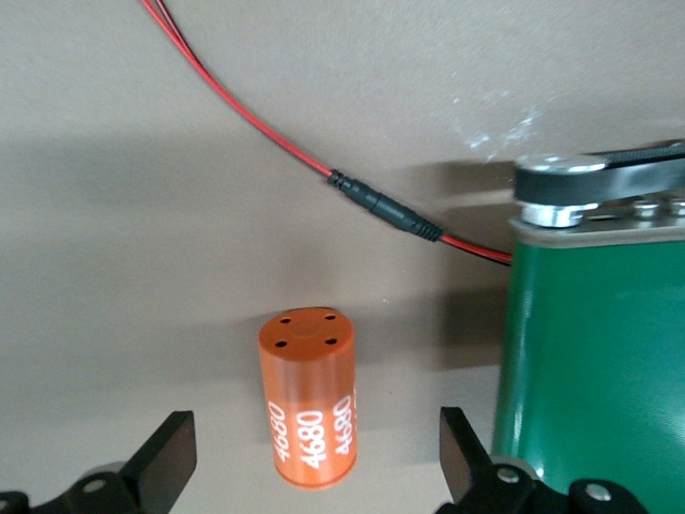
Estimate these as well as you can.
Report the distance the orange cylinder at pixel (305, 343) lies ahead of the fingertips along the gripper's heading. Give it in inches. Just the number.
1.0
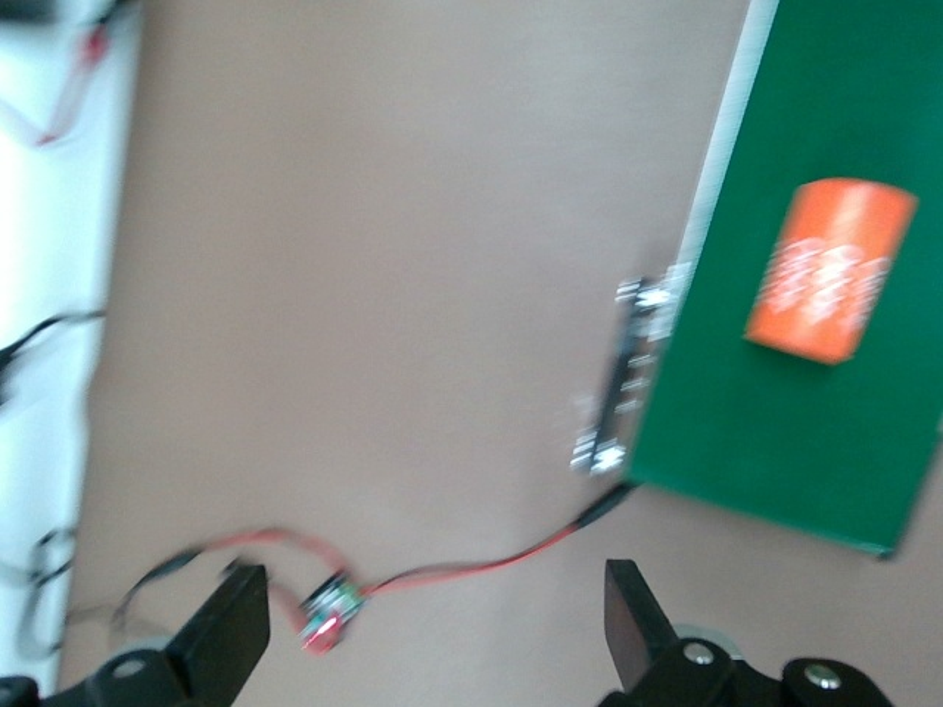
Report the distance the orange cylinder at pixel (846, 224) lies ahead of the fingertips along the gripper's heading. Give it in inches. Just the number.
5.0
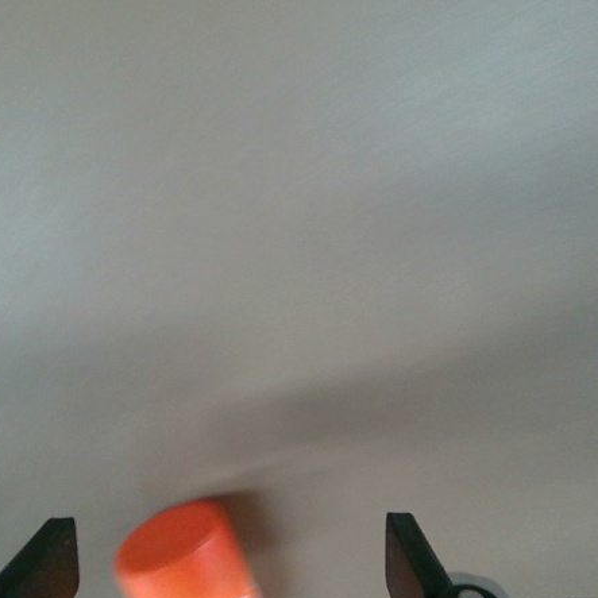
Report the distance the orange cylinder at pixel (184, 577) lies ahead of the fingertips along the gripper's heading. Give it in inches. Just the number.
1.3
